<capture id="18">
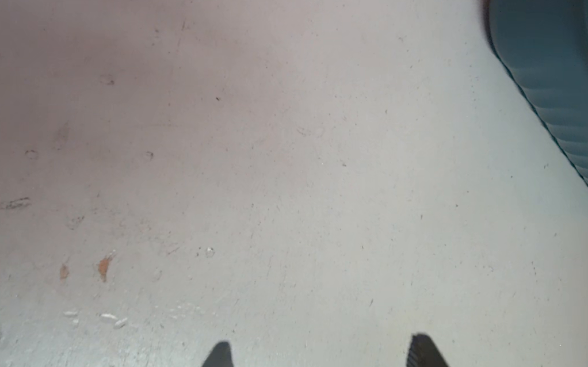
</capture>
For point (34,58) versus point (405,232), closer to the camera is point (34,58).
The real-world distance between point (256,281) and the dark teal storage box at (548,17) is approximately 21.0 centimetres.
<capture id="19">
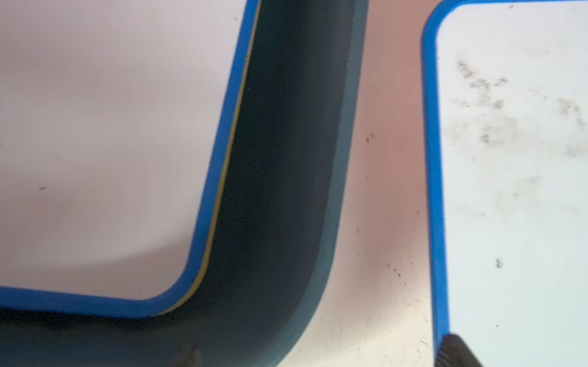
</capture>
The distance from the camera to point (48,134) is 15.3 centimetres.
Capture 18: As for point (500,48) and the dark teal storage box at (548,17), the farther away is point (500,48).
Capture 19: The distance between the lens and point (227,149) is 18.3 centimetres.
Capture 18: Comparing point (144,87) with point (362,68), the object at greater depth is point (362,68).
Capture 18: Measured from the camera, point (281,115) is 17.6 centimetres away.
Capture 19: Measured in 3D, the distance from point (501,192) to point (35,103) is 18.6 centimetres.
